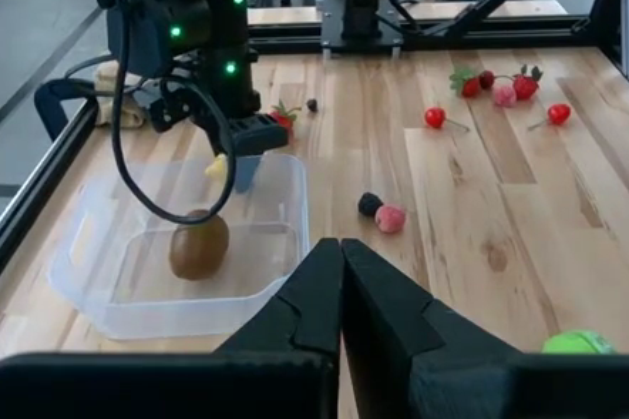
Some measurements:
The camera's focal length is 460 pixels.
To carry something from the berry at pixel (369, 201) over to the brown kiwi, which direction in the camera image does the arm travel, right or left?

Left

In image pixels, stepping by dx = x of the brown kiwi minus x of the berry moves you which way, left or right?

Left

